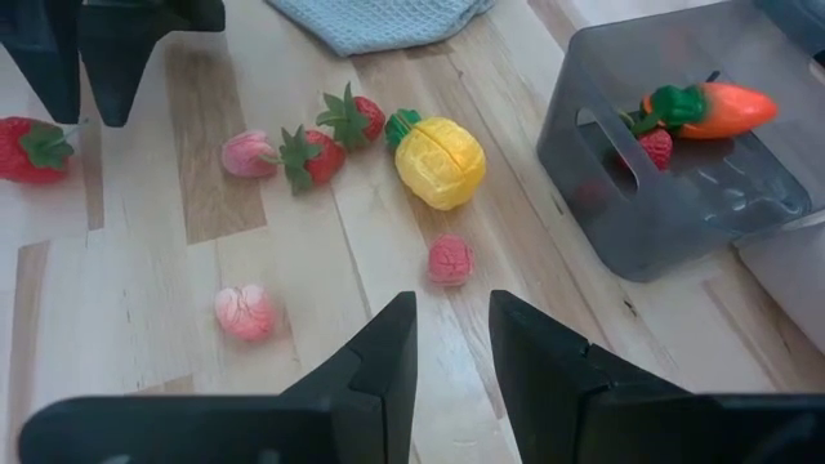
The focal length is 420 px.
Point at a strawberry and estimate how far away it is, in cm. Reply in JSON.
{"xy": [35, 150], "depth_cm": 23.2}
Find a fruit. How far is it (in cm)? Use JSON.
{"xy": [440, 154], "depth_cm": 23.6}
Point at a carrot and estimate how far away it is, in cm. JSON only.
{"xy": [714, 110], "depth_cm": 28.6}
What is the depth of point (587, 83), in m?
0.223
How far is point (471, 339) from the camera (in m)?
0.231
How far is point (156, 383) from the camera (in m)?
0.207
